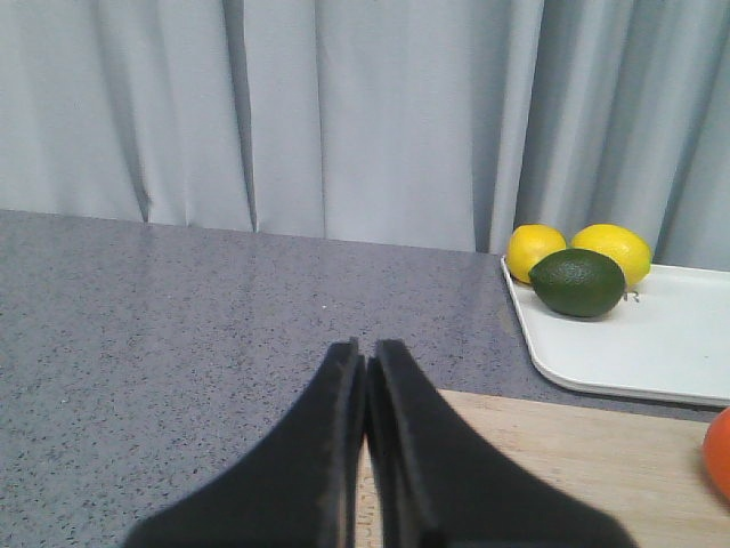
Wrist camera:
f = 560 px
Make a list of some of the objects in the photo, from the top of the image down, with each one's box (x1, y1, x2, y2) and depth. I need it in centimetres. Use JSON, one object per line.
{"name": "gray curtain", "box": [0, 0, 730, 269], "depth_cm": 64.3}
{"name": "yellow lemon", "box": [505, 224, 567, 284], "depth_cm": 58.9}
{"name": "yellow lemon", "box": [570, 224, 652, 288], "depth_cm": 58.3}
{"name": "white tray", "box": [502, 258, 730, 406], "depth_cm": 51.6}
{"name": "wooden cutting board", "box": [356, 390, 730, 548], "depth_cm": 34.0}

